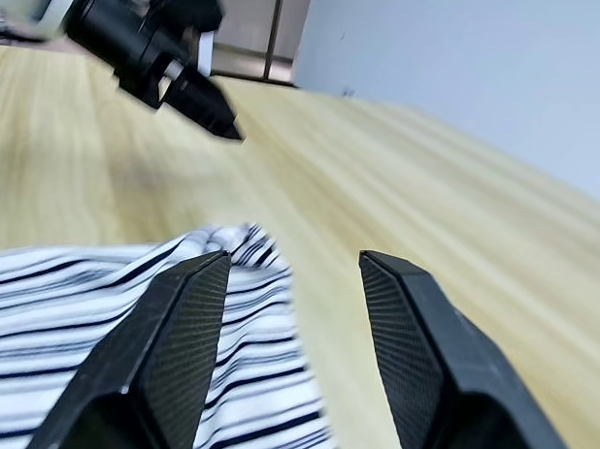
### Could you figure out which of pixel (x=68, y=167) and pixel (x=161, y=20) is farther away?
pixel (x=68, y=167)

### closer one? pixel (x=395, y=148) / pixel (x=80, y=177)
pixel (x=80, y=177)

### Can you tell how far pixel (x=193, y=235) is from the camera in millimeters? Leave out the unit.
232

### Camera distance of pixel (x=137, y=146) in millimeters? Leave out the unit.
338

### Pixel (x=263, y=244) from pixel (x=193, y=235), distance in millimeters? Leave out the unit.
55

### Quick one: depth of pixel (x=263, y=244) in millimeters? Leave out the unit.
241

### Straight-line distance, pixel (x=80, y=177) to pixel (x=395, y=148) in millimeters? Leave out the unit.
532

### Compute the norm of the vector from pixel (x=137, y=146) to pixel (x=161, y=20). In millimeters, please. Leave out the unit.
145

